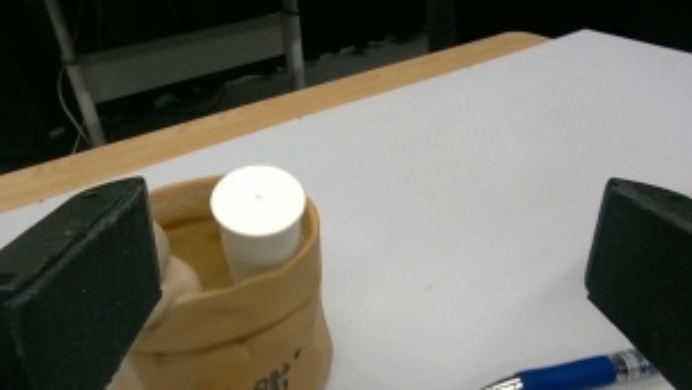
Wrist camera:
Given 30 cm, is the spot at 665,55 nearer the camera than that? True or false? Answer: false
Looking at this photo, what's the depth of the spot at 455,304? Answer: approx. 23.7 cm
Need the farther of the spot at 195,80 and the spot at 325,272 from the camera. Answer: the spot at 195,80
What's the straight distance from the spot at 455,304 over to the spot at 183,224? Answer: approx. 13.1 cm
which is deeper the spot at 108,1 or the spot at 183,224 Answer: the spot at 108,1
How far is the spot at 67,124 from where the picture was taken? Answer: approx. 166.6 cm
